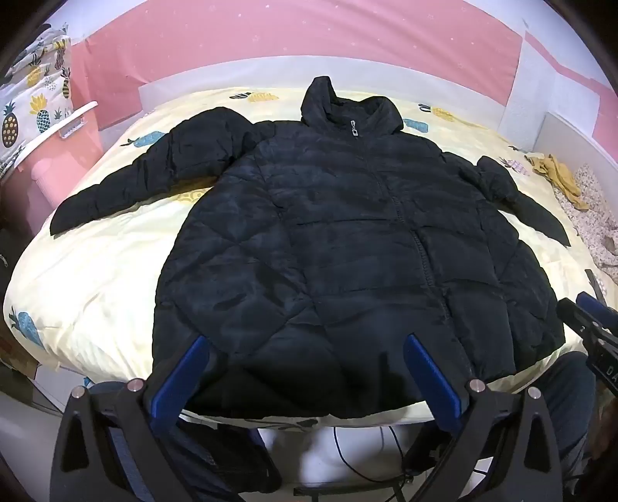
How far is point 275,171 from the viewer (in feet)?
1.02

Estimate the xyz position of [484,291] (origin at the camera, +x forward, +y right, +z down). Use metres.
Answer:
(0.194, 0.185, 0.027)

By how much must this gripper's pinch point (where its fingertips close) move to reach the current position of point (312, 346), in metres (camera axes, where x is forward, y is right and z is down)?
(0.031, 0.005, 0.022)

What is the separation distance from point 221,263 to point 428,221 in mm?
232

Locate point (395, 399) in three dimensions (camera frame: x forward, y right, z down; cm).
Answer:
(13.2, 6.0, 8.9)

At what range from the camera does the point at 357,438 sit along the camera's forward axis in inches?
18.22

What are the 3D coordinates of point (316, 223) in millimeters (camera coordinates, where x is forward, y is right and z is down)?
(245, 11, -44)

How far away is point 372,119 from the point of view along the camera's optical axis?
1.498 feet

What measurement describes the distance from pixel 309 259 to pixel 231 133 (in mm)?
267

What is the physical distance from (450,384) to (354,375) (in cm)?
9.1

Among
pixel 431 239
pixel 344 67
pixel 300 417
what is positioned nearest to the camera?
pixel 300 417

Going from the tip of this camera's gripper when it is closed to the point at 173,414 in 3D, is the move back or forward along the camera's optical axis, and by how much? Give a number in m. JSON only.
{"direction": "back", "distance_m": 0.065}

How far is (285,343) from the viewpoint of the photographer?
15.9 centimetres

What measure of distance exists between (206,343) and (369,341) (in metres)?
0.11

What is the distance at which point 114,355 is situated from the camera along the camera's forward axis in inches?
6.57

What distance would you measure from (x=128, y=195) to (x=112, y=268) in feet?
0.46

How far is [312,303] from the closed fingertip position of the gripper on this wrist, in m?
0.06

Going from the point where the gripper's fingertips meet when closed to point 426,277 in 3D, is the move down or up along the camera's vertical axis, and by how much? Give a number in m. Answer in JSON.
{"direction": "up", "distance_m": 0.024}

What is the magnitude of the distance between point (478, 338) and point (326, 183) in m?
0.25

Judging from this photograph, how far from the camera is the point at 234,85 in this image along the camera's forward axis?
720 mm

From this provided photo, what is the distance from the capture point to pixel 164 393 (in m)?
0.06

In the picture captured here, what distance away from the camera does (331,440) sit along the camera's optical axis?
1.516ft

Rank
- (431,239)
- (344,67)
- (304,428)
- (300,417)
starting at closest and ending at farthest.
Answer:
(300,417), (304,428), (431,239), (344,67)

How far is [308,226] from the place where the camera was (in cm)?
24.2

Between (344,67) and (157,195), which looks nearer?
(157,195)

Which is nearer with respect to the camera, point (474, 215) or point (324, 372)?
point (324, 372)

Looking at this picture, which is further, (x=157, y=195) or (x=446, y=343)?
(x=157, y=195)
